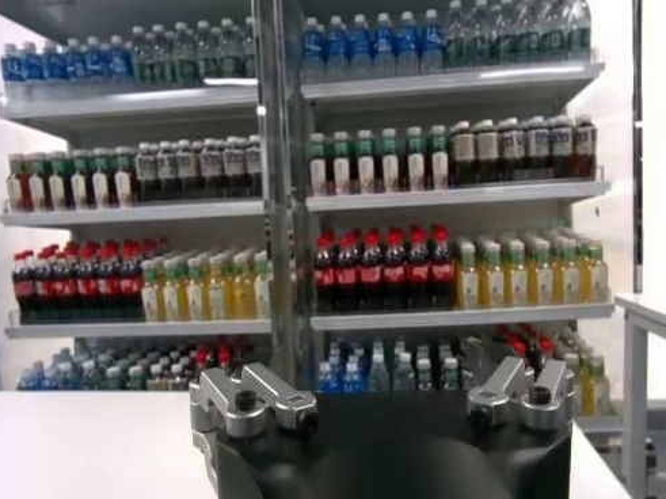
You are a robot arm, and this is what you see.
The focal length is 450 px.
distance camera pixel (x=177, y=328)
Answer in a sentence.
The distance from the camera to pixel (x=177, y=328) comes out to 1.39m.

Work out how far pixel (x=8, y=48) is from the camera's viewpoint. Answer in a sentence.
From the viewpoint of this photo, pixel (x=8, y=48) is 1.48m away.

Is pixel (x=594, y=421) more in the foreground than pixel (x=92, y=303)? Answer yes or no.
yes

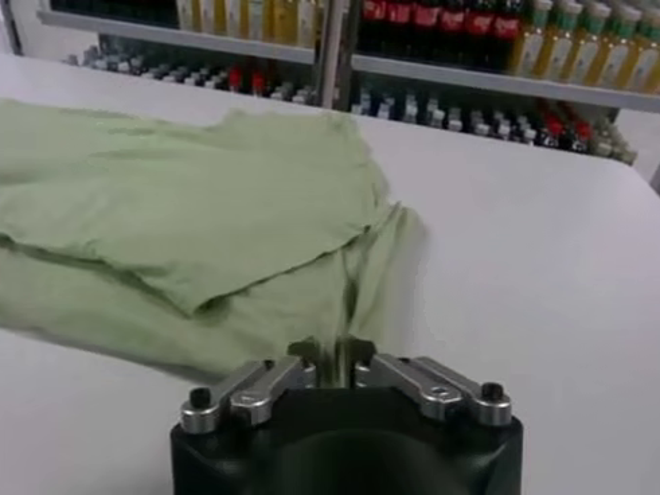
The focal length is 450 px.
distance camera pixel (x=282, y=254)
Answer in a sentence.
The distance from the camera to pixel (x=282, y=254) comes out to 0.35m.

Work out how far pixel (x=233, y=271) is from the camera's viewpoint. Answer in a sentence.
From the viewpoint of this photo, pixel (x=233, y=271) is 0.32m away.

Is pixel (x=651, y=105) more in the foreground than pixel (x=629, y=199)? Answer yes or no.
no

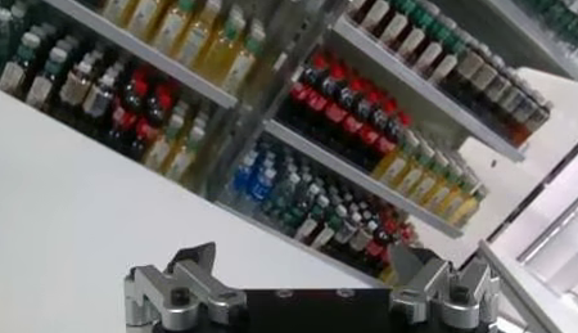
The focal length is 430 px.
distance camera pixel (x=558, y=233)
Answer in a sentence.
The distance from the camera to pixel (x=558, y=233) comes out to 2.43m.

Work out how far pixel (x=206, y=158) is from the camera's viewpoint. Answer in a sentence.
From the viewpoint of this photo, pixel (x=206, y=158) is 1.27m away.

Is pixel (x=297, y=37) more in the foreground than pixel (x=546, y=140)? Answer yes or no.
yes

